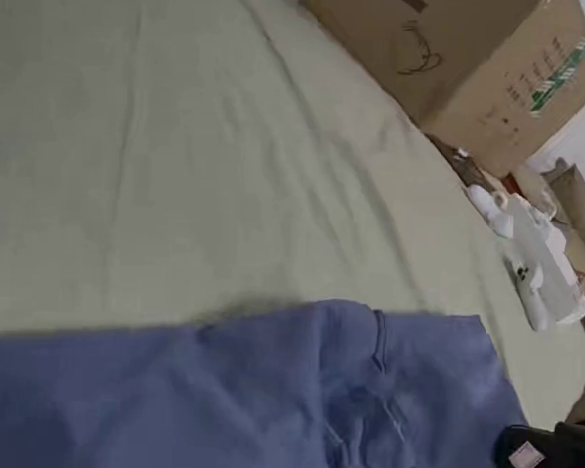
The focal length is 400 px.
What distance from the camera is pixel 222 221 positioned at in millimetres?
277

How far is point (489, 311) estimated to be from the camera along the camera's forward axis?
1.588ft

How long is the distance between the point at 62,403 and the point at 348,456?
16.2 cm

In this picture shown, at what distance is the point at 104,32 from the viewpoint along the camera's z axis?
14.64 inches

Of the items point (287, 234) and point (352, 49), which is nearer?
point (287, 234)

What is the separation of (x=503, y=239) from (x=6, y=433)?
82.8 cm

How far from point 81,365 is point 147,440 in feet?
0.15

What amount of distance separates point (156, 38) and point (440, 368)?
43.9 cm

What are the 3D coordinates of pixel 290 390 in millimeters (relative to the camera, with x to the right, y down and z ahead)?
(1, 84, 207)

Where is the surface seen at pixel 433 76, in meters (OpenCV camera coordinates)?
(0.312, -0.336, 0.807)

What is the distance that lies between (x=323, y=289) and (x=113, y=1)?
0.45 meters

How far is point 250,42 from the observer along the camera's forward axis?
0.57 m

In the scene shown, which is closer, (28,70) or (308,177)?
(28,70)

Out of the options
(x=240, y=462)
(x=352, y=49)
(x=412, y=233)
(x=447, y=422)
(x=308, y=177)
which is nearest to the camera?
(x=240, y=462)

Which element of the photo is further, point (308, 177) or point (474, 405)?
point (308, 177)

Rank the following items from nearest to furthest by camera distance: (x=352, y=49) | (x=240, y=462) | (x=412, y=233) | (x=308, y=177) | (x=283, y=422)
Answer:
(x=240, y=462), (x=283, y=422), (x=308, y=177), (x=412, y=233), (x=352, y=49)

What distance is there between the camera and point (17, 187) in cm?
19.6

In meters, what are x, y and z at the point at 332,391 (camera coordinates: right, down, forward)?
(0.028, 0.094, 0.233)

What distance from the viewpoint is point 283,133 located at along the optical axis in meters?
0.42

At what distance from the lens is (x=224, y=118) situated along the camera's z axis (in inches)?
14.54

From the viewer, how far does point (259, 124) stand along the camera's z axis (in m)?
0.40

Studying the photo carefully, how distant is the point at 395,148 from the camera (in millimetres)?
608

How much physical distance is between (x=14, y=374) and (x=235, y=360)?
4.45 inches
